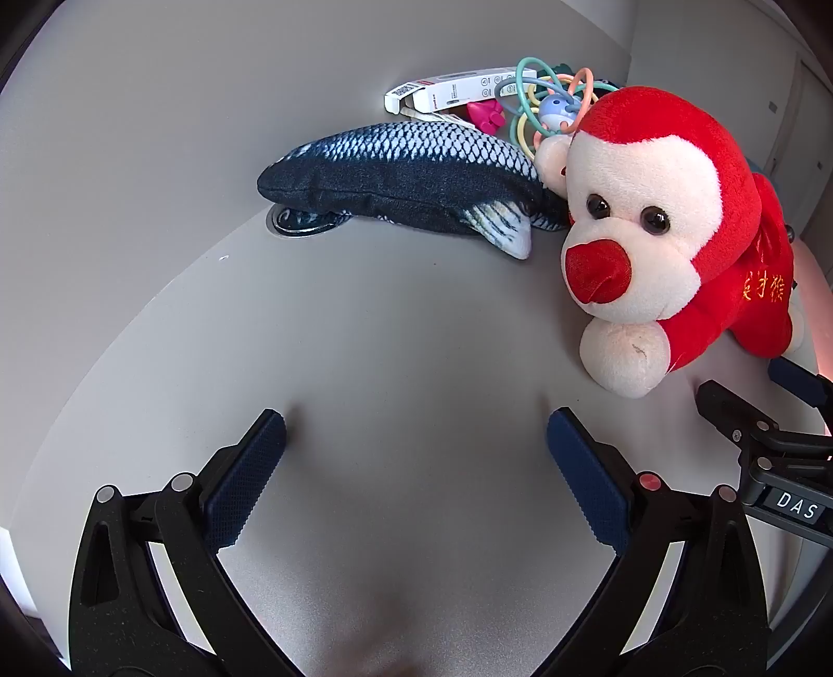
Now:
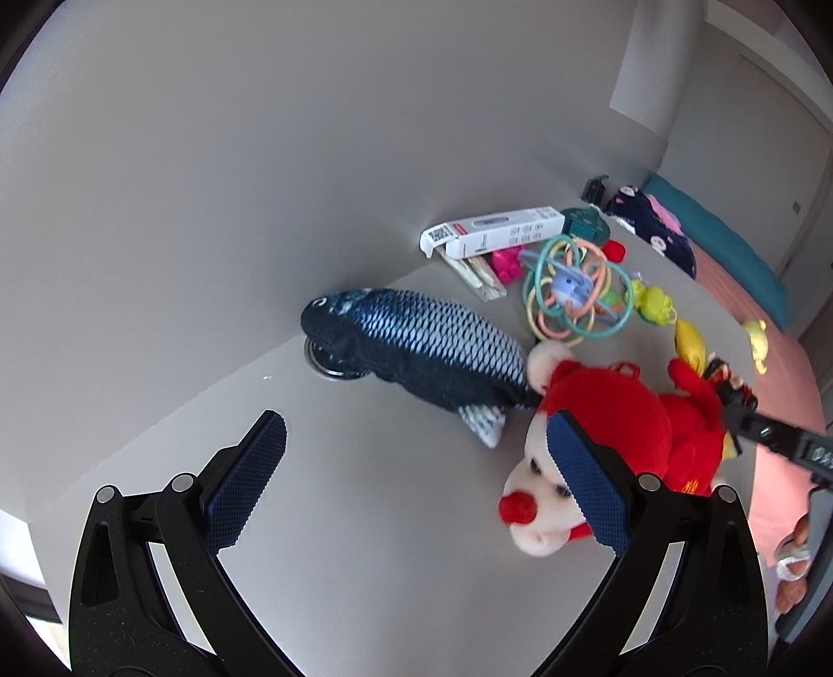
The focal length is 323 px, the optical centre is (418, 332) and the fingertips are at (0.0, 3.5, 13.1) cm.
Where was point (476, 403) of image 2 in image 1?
[485, 201]
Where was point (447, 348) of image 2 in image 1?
[433, 147]
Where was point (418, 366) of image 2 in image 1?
[401, 174]
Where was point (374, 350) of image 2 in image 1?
[342, 172]
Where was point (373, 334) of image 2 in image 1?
[339, 157]
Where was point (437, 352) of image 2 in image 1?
[420, 152]
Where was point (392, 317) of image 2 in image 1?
[359, 138]
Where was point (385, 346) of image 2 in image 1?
[354, 164]
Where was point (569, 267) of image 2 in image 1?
[553, 86]
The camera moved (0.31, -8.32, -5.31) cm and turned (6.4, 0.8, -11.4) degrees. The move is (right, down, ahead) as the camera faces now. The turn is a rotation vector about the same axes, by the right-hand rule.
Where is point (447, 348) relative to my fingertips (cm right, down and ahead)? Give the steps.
In image 1: (433, 147)
Lens distortion: too large to triangulate
Depth by eye ≈ 20.6 cm
Right of the camera = (x − centre x) × depth / focal length = (447 − 418) × 20.6 / 323 = 1.8 cm
Down from the camera = (y − centre y) × depth / focal length = (348 − 332) × 20.6 / 323 = 1.0 cm
Offset = (right, down, depth) − fingertips = (1.8, 1.0, 20.6) − (0.0, 3.5, 13.1) = (1.8, -2.5, 7.5) cm
Would the fingertips close on that exact spot? no
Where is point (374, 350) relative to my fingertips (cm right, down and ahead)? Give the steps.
In image 1: (342, 172)
Lens distortion: too large to triangulate
Depth by eye ≈ 21.0 cm
Right of the camera = (x − centre x) × depth / focal length = (374 − 418) × 21.0 / 323 = -2.9 cm
Down from the camera = (y − centre y) × depth / focal length = (350 − 332) × 21.0 / 323 = 1.2 cm
Offset = (right, down, depth) − fingertips = (-2.9, 1.2, 21.0) − (0.0, 3.5, 13.1) = (-2.9, -2.3, 7.9) cm
Would the fingertips close on that exact spot? no
